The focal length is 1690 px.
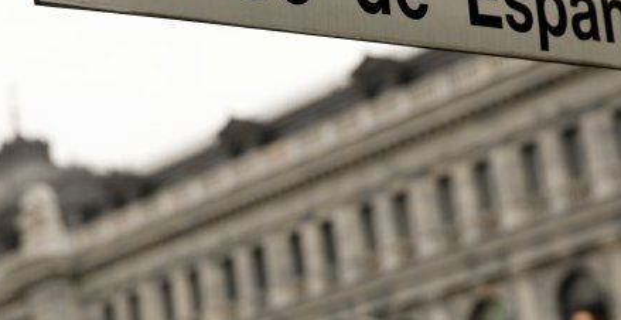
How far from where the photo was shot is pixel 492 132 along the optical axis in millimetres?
43098

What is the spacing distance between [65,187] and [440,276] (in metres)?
18.3

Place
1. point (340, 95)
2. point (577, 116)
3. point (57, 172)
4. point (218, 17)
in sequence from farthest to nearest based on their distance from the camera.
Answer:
point (57, 172)
point (340, 95)
point (577, 116)
point (218, 17)

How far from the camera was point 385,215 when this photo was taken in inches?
1785

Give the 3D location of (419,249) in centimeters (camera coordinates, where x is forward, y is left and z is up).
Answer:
(4441, -285, -235)

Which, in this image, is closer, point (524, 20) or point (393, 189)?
point (524, 20)

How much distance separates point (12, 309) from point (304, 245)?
1296 centimetres

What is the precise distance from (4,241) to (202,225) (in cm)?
1155

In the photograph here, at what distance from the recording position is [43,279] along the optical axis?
53.6 m

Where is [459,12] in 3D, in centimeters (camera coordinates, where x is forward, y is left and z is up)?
(499, -44, 43)

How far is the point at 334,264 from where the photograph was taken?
46.9 m

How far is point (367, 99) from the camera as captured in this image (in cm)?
4713

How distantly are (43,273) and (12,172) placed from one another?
1127 centimetres

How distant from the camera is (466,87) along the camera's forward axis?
43552 millimetres

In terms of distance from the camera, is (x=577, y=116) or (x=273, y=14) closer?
(x=273, y=14)

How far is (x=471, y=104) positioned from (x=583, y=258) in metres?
5.16

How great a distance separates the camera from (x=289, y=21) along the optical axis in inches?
187

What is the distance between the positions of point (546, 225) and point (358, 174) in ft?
21.4

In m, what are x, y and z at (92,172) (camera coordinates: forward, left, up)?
(60.45, 7.79, -0.43)

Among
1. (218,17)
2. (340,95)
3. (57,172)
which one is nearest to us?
(218,17)

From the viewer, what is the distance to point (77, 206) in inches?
2219

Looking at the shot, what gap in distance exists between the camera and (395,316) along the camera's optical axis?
44.7m
